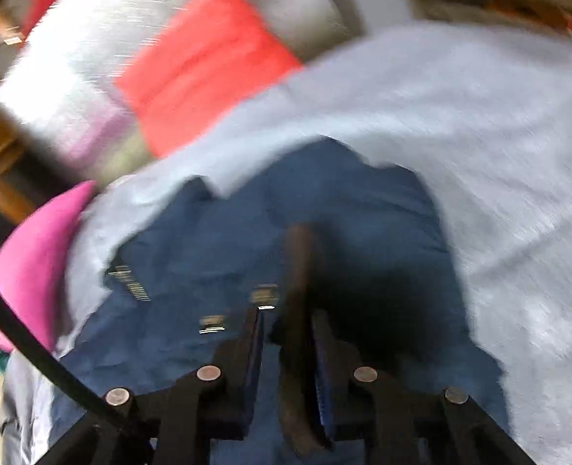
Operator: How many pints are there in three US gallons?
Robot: There are 24 pints in three US gallons.
Operator: What is the direct line distance between the spot at (514, 73) and the navy jacket seen at (204, 245), in m?
Robot: Roughly 0.345 meters in a straight line.
Operator: Estimate the distance from the camera to the navy jacket seen at (204, 245). I need it in m.
Robot: It's roughly 0.250 meters from the lens.
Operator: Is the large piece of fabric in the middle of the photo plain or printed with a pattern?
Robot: It is plain, with no printed pattern.
Operator: In this image, is the spot at (242, 83) over 0.3 meters away from the camera? Return a boolean.
Robot: True
Operator: Need depth of the spot at (268, 179) from the camera. I need it in m.
Robot: 0.235 meters or so.
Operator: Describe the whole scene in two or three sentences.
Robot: A dark blue garment-like item with small brass-coloured metal pieces lies on a pale grey covering. A red cushion and a bright pink cushion are behind and to the left of it. Black gripper parts with visible screws reach in from the bottom edge.
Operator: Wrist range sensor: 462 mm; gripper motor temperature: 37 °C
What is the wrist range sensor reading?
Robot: The wrist range sensor reads 462 mm.
